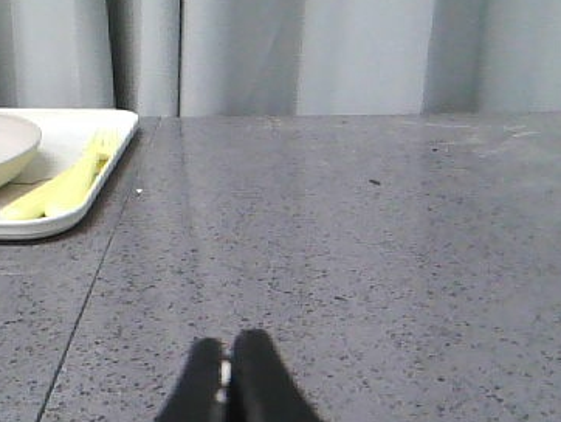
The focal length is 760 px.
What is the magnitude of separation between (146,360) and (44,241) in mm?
147

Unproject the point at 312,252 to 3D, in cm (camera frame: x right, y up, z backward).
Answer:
(1.8, -2.3, -43.1)

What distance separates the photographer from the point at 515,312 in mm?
371

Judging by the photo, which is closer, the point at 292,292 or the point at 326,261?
the point at 292,292

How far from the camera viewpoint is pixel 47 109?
0.68 m

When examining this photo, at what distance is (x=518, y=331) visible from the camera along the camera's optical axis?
0.36 meters

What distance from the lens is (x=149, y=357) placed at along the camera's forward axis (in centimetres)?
32.5

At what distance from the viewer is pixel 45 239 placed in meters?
0.44

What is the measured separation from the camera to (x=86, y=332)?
344mm

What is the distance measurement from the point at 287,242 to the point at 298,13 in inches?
12.99

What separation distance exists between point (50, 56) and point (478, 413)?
1.774 ft

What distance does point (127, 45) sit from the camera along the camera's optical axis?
0.71 m

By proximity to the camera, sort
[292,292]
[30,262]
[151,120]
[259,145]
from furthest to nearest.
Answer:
[151,120]
[259,145]
[30,262]
[292,292]

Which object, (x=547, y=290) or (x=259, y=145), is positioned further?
(x=259, y=145)

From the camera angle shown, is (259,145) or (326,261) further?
(259,145)

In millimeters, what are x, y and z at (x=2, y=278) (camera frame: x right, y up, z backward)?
(-145, -35, -392)

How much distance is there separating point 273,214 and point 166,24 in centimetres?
28.1

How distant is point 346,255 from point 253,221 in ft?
0.23

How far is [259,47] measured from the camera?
71.1 cm

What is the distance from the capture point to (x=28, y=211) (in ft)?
1.49

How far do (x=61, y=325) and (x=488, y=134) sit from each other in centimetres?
43.7

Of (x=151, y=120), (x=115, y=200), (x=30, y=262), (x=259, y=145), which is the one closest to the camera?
(x=30, y=262)

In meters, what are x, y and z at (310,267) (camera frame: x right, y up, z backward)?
(0.016, -0.030, -0.412)
